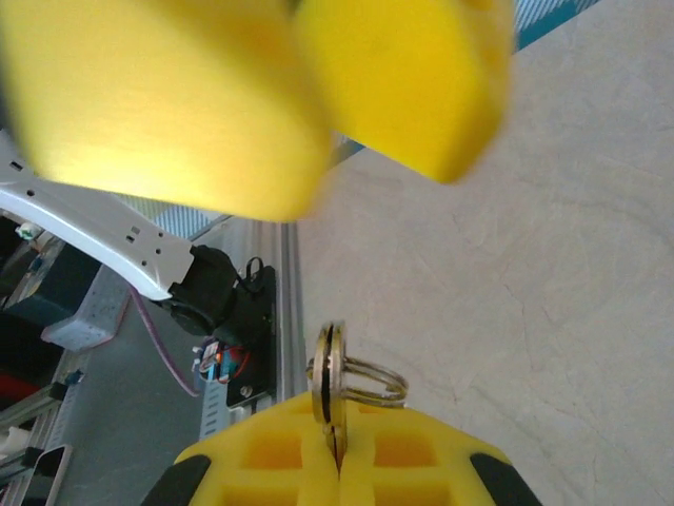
**Question:** what is distance of the spot at pixel x=616, y=85 to the camera
**Answer:** 0.441 m from the camera.

**Question:** What is the true 3D distance from the spot at pixel x=98, y=462 to the key at pixel x=329, y=370?
**Answer:** 0.679 m

**Question:** Along the viewing direction, how far away is the spot at pixel x=403, y=112?
**Answer:** Roughly 0.079 m.

**Question:** If you stretched a string from the spot at pixel x=590, y=140 straight to the spot at pixel x=491, y=307, how long would it be?
**Answer:** roughly 0.207 m

**Question:** So how far is the spot at pixel x=639, y=298 from the spot at pixel x=616, y=85?
**Answer:** Close to 0.260 m.

**Question:** Is the key at pixel x=329, y=370 farther from the camera than the spot at pixel x=577, y=291, or is it the other way around?
**Answer:** The spot at pixel x=577, y=291, by depth.

**Question:** Please report the distance between the lens and the spot at pixel x=639, y=298.
**Answer:** About 0.313 m.

